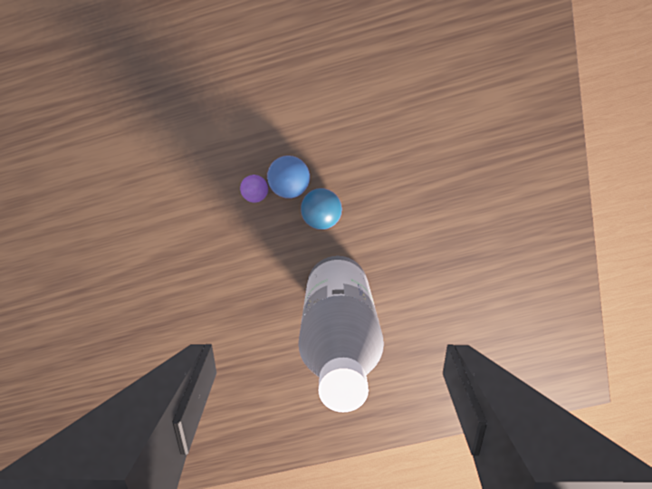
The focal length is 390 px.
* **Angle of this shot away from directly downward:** 14°
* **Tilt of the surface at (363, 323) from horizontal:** 63°
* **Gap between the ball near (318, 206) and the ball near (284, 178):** 0.4 cm
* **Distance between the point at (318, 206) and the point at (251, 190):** 6.6 cm
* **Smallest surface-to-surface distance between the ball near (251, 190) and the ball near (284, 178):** 0.4 cm
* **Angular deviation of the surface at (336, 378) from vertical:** 90°
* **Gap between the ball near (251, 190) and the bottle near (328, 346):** 8.8 cm
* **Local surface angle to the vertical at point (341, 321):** 27°
